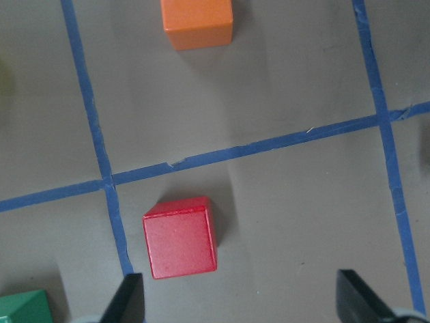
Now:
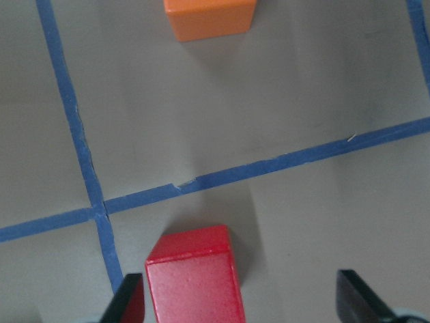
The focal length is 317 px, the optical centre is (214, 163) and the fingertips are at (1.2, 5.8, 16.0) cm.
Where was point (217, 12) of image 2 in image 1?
[203, 31]
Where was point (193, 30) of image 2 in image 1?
[186, 42]
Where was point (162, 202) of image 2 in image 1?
[158, 177]
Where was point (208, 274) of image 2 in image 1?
[189, 227]
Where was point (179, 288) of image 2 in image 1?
[167, 237]
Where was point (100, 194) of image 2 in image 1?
[109, 169]
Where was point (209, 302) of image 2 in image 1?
[189, 248]
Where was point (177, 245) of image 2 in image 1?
[168, 207]
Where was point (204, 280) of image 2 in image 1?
[186, 231]
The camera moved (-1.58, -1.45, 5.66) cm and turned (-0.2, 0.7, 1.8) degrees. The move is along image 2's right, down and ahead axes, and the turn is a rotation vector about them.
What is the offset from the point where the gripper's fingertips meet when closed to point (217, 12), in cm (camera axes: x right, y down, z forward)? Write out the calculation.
Match in image 1: (203, 31)
Lens distortion: small
Without the rotation = (203, 31) rotated by (0.2, -0.7, -1.8) degrees = (195, 30)
Shift in x = 195 − 217 = -22 px
Pixels from centre = 195 − 214 = -19 px
Depth = (focal length × move right − pixels from centre × move ahead) / shift = (317 × (-1.58) − (-19) × 5.66) / (-22) = (-500.86 − (-107.54)) / (-22) = -393.32 / (-22) = 17.9 cm
Right of the camera = (x − centre x) × depth / focal length = (217 − 214) × 17.9 / 317 = 0.2 cm
Down from the camera = (y − centre y) × depth / focal length = (12 − 163) × 17.9 / 317 = -8.5 cm
From the fingertips = (right, down, depth) − fingertips = (0.2, -8.5, 17.9) − (1.2, 5.8, 16.0) = (-1.0, -14.3, 1.9) cm
Is that point where the fingertips would close? no
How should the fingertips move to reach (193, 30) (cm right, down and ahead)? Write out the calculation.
Match in image 1: (186, 42)
Lens distortion: small
Without the rotation = (186, 42) rotated by (0.2, -0.7, -1.8) degrees = (178, 42)
Shift in x = 178 − 193 = -15 px
Pixels from centre = 178 − 214 = -36 px
Depth = (focal length × move right − pixels from centre × move ahead) / shift = (317 × (-1.58) − (-36) × 5.66) / (-15) = (-500.86 − (-203.76)) / (-15) = -297.1 / (-15) = 19.8 cm
Right of the camera = (x − centre x) × depth / focal length = (193 − 214) × 19.8 / 317 = -1.3 cm
Down from the camera = (y − centre y) × depth / focal length = (30 − 163) × 19.8 / 317 = -8.3 cm
From the fingertips = (right, down, depth) − fingertips = (-1.3, -8.3, 19.8) − (1.2, 5.8, 16.0) = (-2.5, -14.1, 3.8) cm
Is that point where the fingertips would close? no
